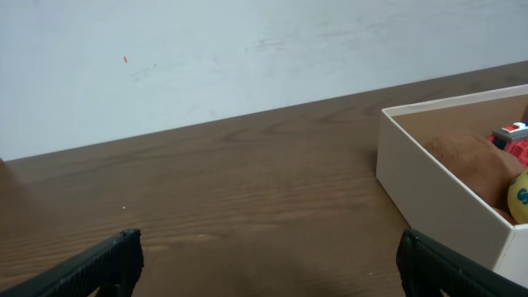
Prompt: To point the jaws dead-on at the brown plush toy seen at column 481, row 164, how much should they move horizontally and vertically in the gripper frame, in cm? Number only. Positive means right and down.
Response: (19.5, 4.6)

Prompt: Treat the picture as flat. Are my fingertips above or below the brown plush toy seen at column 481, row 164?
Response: below

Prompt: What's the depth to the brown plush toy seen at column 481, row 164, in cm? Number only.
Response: 24.0

